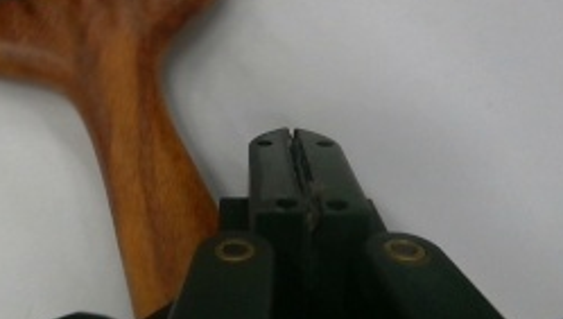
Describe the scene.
A dark gripper with two closely spaced jaws reaches in from the bottom of the view. To its left is a smooth, reddish-brown object that looks like wood, with a long narrow part that widens toward the top. Both are seen against a plain, pale grey surface.
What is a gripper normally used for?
It is used to grasp and hold objects.
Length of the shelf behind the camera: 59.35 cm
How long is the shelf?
59.35 cm
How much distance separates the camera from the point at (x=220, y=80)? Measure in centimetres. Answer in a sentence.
Seen from the camera, the point at (x=220, y=80) lies at a depth of 12.3 cm.
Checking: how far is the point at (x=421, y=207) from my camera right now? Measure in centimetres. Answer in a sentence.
The image puts the point at (x=421, y=207) at a depth of 12.4 cm.
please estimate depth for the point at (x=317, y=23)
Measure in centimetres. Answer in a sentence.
The distance from the camera to the point at (x=317, y=23) comes out to 13.5 cm.
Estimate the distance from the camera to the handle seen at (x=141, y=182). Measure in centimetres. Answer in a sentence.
The handle seen at (x=141, y=182) appears at a camera distance of 8.1 cm.
